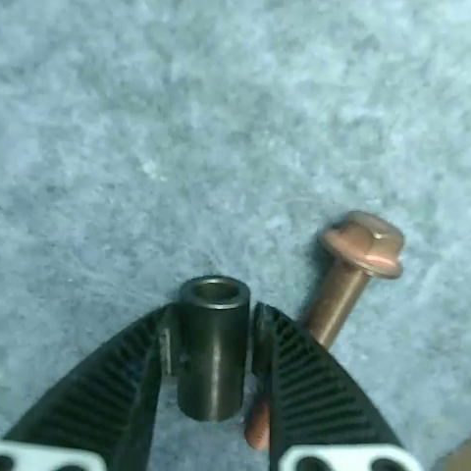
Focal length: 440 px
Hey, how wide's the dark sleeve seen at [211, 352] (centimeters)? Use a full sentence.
In reality, the dark sleeve seen at [211, 352] is 1.7cm wide.
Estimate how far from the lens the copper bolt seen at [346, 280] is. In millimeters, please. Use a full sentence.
The distance from the camera to the copper bolt seen at [346, 280] is 106mm.
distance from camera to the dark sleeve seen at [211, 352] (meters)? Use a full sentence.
The dark sleeve seen at [211, 352] sits 0.107m from the camera.
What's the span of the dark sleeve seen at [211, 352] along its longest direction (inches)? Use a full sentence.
Along its longest axis, the dark sleeve seen at [211, 352] measures 1.5in.
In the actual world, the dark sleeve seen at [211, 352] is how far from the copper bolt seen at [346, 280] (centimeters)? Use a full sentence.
The direct distance between the dark sleeve seen at [211, 352] and the copper bolt seen at [346, 280] works out to 3.7cm.
